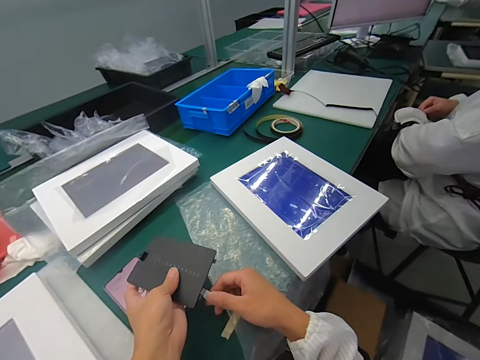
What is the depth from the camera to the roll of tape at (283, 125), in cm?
67.9
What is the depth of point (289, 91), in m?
0.749
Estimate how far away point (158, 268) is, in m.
0.332
